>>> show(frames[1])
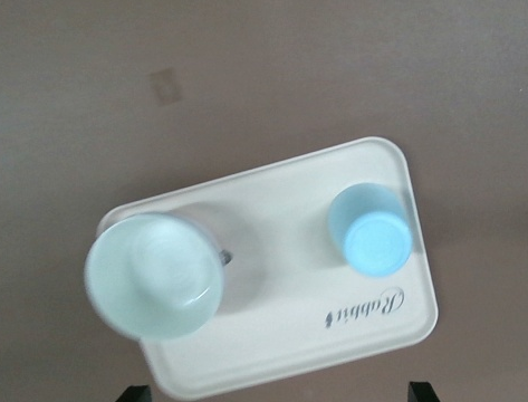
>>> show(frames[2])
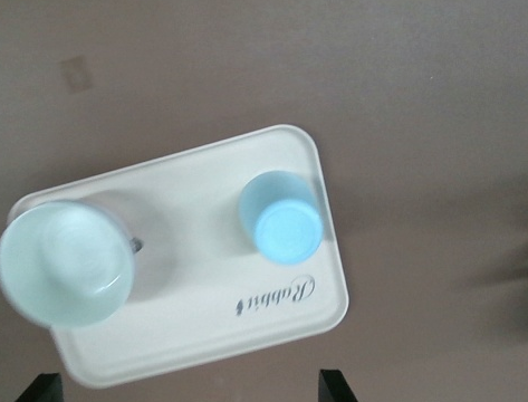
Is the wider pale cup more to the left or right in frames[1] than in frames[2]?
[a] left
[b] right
[b]
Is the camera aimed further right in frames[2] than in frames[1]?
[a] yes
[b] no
[a]
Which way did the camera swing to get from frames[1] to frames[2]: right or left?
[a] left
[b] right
[b]
